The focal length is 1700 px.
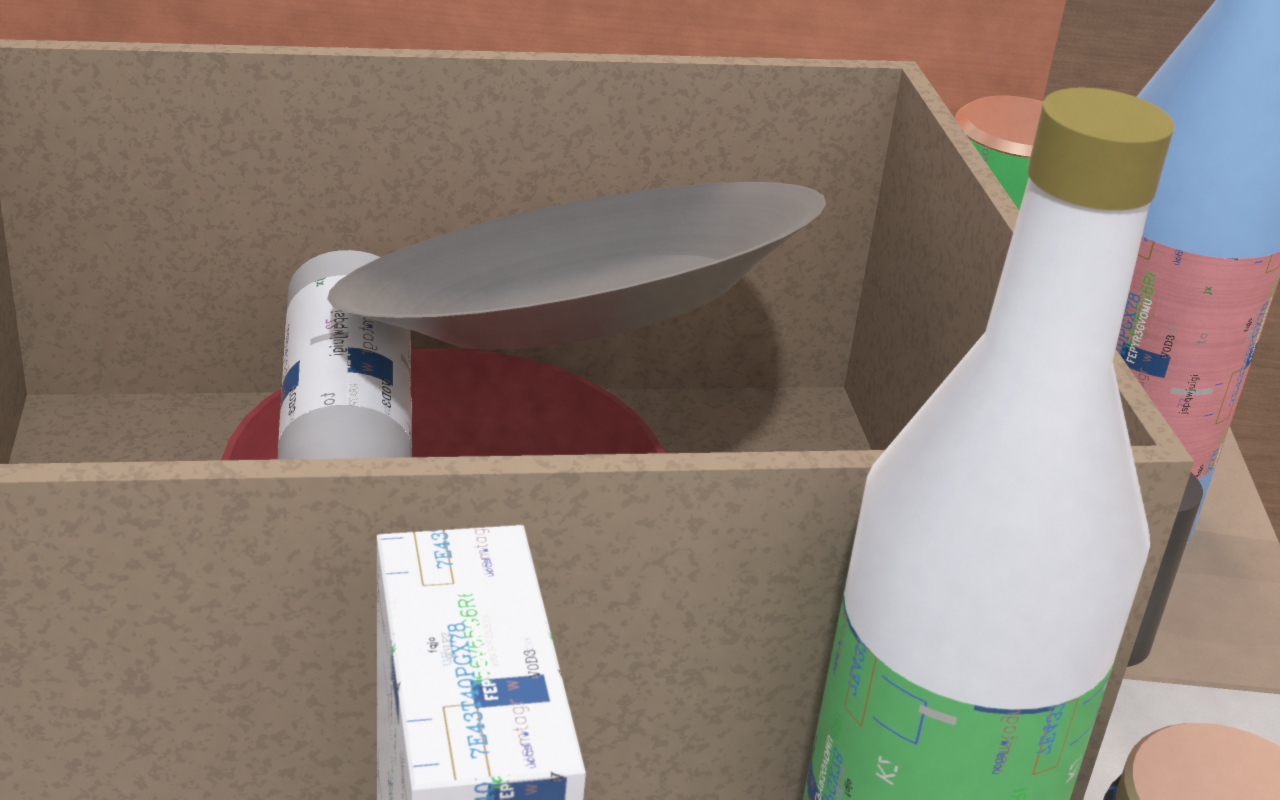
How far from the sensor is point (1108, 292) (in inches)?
15.83

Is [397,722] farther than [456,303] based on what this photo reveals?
No

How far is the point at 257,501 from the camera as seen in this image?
1.525ft

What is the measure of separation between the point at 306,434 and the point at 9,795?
0.167 meters

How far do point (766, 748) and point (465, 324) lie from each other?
17.2cm

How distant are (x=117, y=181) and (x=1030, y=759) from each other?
459mm

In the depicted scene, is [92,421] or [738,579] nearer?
[738,579]

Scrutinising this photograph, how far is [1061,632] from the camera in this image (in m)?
0.431

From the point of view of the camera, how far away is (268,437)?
712 mm

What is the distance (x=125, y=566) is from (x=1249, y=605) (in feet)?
1.566

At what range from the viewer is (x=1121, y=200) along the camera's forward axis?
38.8 centimetres

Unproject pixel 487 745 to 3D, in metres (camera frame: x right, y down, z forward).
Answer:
(-0.033, 0.076, 0.372)

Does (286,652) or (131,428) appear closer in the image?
(286,652)

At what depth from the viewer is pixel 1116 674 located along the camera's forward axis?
0.553 metres

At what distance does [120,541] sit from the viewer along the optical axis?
0.466 m

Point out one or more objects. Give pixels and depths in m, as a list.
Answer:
- plate (579, 265): 0.700 m

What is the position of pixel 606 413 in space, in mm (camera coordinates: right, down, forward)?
(-15, 6, 741)

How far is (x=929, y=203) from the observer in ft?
2.329
